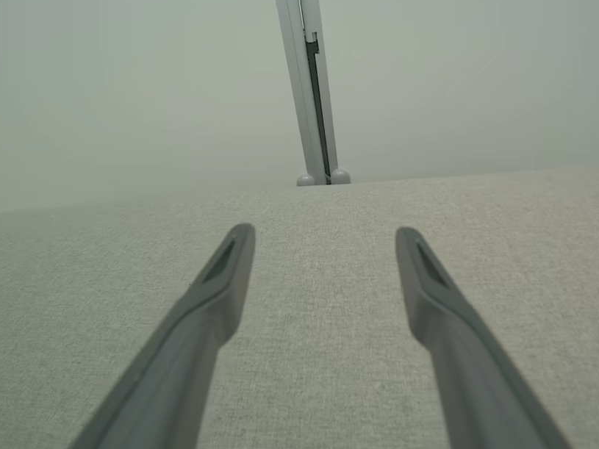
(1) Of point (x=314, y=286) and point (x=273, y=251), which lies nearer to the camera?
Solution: Point (x=314, y=286).
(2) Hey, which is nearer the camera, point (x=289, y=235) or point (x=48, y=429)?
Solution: Point (x=48, y=429).
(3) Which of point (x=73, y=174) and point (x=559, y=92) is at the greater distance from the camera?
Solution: Point (x=73, y=174).
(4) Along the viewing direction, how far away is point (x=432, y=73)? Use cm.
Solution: Roughly 60.0 cm.
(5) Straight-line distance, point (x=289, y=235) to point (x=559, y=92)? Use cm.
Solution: Roughly 56.0 cm.
